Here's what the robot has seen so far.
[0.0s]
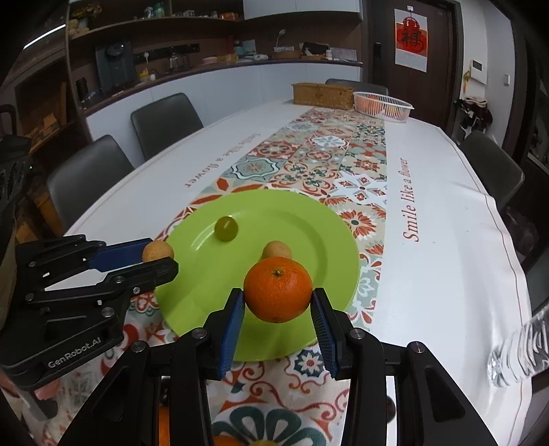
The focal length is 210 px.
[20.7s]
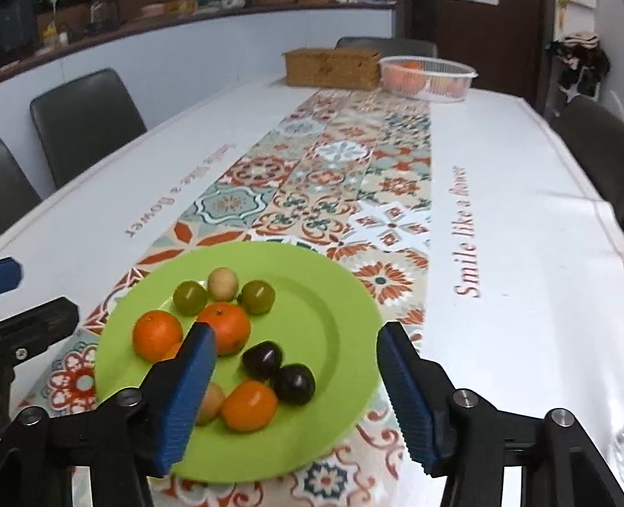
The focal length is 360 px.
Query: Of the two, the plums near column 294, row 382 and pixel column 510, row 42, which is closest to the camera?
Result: Of the two, the plums near column 294, row 382 and pixel column 510, row 42, the one nearest the camera is the plums near column 294, row 382.
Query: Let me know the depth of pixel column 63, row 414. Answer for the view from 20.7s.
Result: The range from the camera to pixel column 63, row 414 is 20.6 centimetres.
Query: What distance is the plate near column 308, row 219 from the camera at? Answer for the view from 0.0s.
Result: The scene depth at the plate near column 308, row 219 is 25.2 centimetres.
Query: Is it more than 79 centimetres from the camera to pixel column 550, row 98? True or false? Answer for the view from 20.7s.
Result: True
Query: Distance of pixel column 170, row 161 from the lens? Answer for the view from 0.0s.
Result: Pixel column 170, row 161 has a depth from the camera of 45.6 centimetres.
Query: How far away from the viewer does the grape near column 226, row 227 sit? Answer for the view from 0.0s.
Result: In camera coordinates, the grape near column 226, row 227 has a depth of 23.9 centimetres.
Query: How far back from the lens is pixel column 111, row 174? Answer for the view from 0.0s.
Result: Measured from the camera, pixel column 111, row 174 is 62.4 centimetres away.
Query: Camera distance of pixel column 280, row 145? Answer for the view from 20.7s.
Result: Pixel column 280, row 145 has a depth from the camera of 57.1 centimetres.
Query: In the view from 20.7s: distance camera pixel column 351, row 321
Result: In camera coordinates, pixel column 351, row 321 has a depth of 26.1 centimetres.
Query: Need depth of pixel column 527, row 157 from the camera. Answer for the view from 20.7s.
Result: The distance between the lens and pixel column 527, row 157 is 52.8 centimetres.
